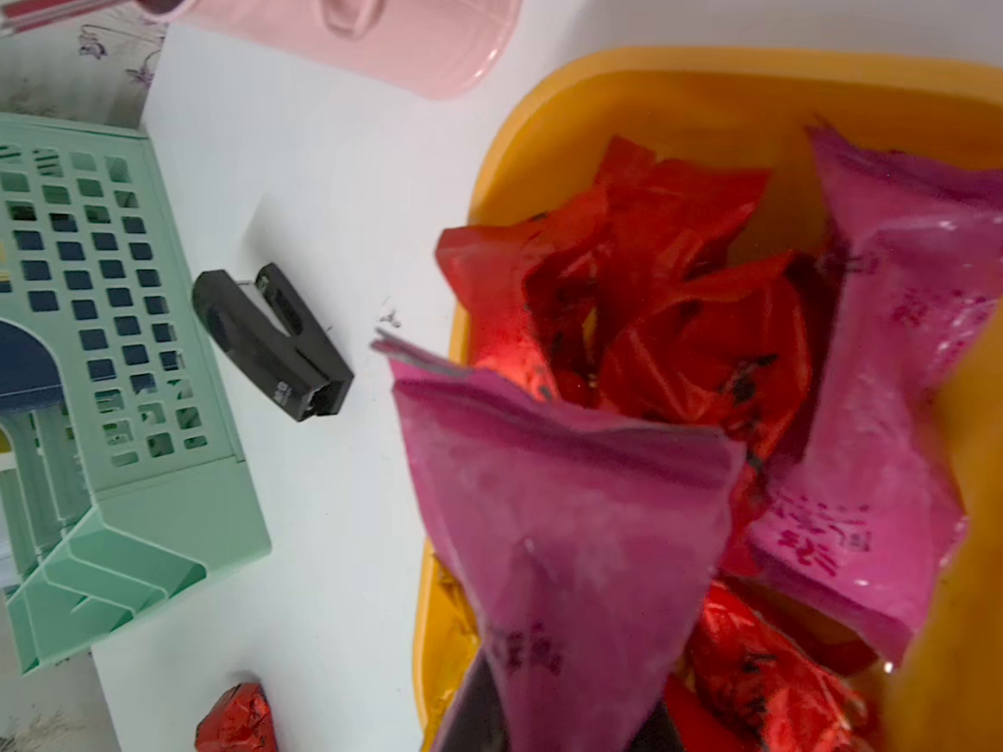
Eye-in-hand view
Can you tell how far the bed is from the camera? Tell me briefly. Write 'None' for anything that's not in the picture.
None
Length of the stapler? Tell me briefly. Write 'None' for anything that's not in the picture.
The span of the stapler along its longest direction is 10.0 centimetres.
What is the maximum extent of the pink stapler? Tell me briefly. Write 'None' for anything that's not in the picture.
None
